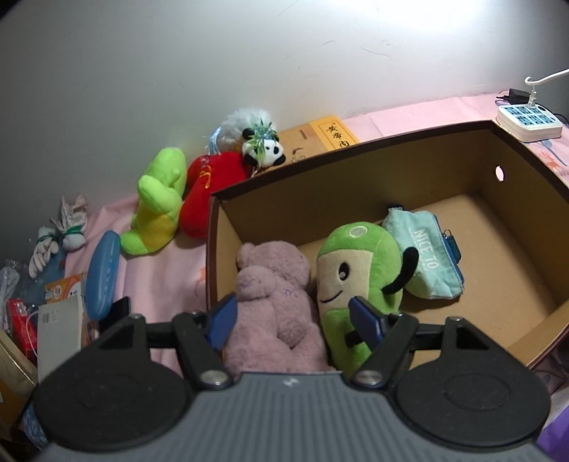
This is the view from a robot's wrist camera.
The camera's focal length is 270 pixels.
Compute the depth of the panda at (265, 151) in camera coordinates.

38.9 centimeters

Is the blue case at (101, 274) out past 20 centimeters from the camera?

Yes

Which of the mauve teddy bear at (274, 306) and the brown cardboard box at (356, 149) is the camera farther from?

The brown cardboard box

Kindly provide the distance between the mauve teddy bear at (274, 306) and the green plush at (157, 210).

24.0 centimeters

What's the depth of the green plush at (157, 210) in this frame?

32.9 centimeters

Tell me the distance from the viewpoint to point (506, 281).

21.8 centimeters

